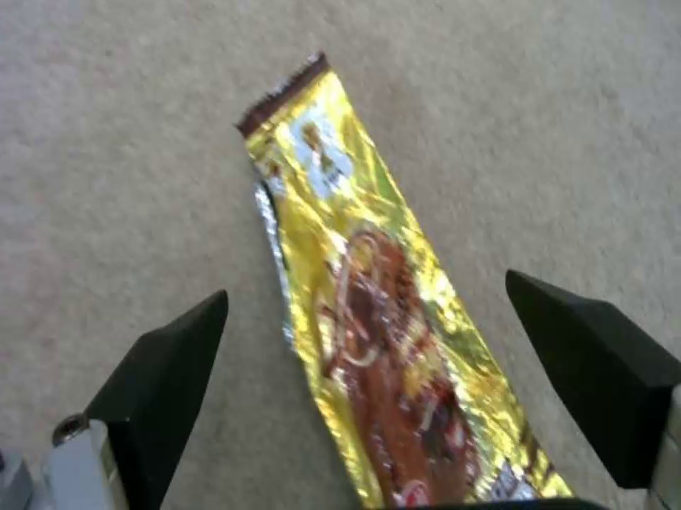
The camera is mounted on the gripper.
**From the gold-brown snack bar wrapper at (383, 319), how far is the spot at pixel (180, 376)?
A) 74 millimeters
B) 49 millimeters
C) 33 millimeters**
A

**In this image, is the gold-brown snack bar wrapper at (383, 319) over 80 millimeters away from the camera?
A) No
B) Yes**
B

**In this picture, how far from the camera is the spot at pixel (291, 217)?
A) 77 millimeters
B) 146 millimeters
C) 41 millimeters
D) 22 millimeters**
B

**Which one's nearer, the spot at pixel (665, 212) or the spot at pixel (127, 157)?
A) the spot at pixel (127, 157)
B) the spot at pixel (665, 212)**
A

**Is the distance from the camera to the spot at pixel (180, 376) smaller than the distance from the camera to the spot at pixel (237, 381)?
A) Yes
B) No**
A

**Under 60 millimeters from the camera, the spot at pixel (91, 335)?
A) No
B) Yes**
A

